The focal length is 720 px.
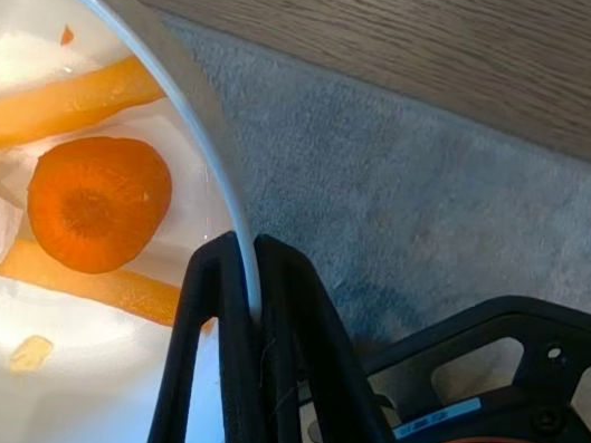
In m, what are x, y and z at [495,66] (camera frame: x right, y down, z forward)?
(0.188, -0.148, 0.743)

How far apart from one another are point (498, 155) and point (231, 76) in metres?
0.28

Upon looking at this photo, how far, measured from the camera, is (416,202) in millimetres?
775

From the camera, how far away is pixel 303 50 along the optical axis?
2.452ft

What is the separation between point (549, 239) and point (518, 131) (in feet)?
0.38

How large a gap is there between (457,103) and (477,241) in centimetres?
14.4

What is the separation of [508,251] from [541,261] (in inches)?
1.35

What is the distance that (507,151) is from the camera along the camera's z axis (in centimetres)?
76.0

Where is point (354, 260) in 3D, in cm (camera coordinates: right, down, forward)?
(6.0, 4.4, 79.2)

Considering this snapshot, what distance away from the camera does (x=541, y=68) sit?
0.74 m

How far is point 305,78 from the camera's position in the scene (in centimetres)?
75.2

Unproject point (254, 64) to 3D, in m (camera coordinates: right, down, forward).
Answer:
(-0.046, -0.159, 0.752)

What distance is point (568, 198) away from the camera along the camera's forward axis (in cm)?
76.7

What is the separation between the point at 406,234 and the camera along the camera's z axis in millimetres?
783

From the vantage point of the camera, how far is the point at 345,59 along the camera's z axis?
748 mm

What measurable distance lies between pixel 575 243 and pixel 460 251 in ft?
0.37

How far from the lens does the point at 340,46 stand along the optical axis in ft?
2.44
